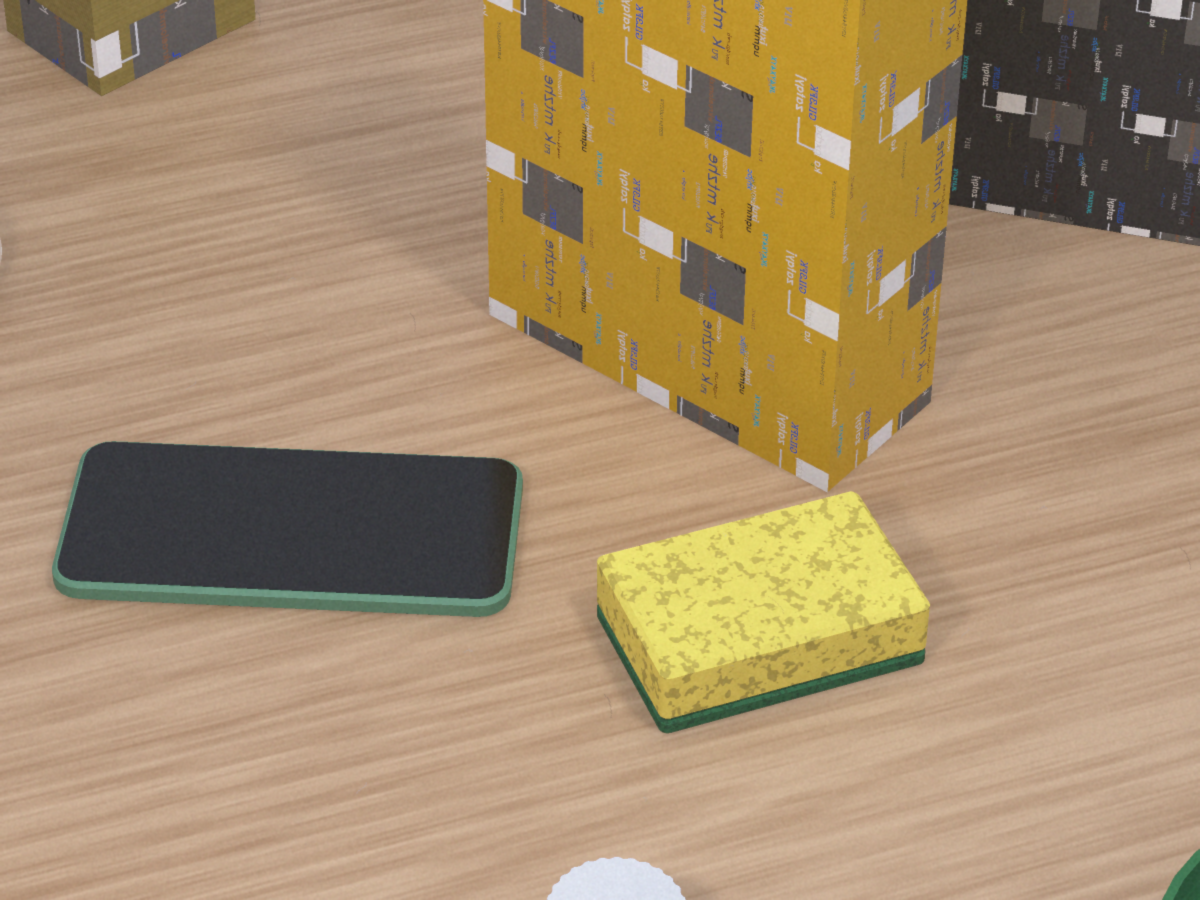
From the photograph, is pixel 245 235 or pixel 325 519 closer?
pixel 325 519

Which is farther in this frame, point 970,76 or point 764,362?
point 970,76

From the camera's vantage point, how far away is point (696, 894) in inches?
42.69

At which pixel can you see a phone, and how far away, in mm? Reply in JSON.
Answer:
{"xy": [291, 529], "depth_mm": 1199}

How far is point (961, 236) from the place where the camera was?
1340 millimetres

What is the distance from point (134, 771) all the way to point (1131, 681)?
0.334 metres

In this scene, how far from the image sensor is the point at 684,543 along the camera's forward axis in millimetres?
1165

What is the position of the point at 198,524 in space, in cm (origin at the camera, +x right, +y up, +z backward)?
(-14.0, -2.6, -120.0)

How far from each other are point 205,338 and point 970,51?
30.9cm

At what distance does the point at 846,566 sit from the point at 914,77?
165 mm

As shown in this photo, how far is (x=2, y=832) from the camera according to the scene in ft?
3.617

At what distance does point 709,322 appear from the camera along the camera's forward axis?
3.999ft

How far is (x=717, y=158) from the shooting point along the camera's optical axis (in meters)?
1.171

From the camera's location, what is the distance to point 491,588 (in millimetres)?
1177

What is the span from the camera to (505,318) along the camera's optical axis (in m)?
1.295

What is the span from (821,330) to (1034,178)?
19.0 centimetres

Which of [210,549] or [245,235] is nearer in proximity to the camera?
[210,549]

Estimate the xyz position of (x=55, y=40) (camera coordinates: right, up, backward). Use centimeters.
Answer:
(-22.4, 16.8, -141.2)
